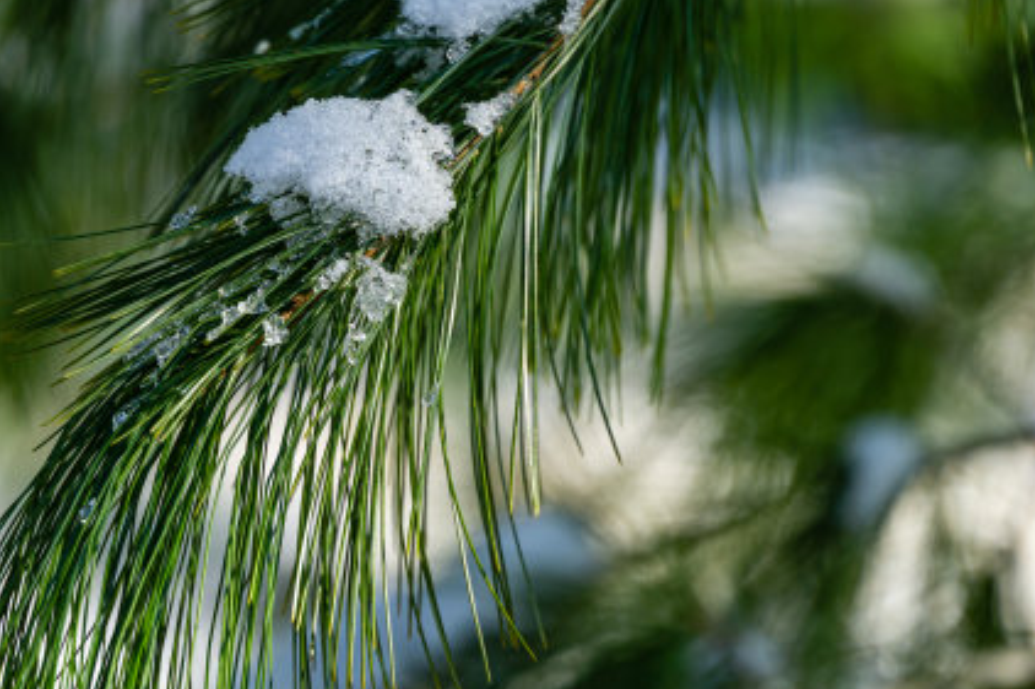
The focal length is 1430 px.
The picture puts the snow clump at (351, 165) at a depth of 321 millimeters.
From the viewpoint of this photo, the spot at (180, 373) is 324 millimeters away.
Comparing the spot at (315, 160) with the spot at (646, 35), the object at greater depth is the spot at (646, 35).
